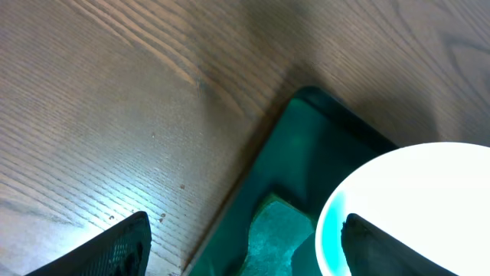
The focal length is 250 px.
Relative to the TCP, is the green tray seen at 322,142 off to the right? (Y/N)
Y
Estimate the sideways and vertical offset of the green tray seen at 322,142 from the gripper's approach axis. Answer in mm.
Right: 95 mm, down: 68 mm.
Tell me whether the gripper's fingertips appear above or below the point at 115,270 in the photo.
Above.
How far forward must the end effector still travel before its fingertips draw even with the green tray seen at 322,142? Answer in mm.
About 205 mm.
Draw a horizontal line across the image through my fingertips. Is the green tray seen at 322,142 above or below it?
Above.
